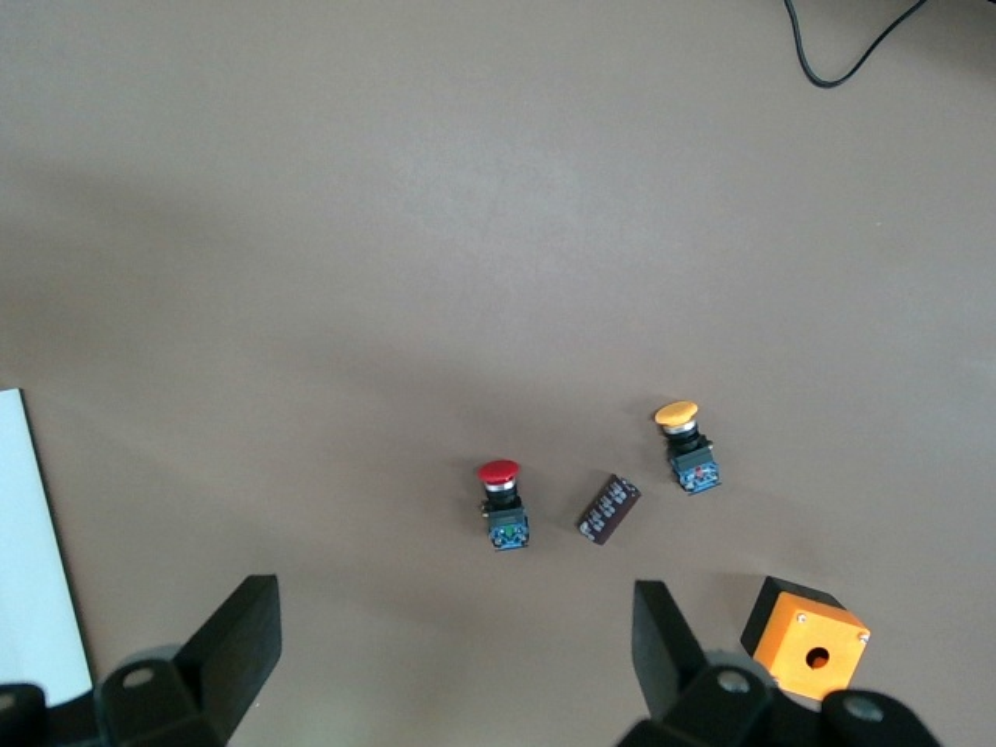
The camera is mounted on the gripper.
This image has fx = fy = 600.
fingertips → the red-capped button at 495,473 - 38 cm.
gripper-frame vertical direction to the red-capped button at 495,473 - Down.
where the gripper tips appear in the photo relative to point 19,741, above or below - Above.
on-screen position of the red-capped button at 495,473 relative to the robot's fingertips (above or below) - Above.
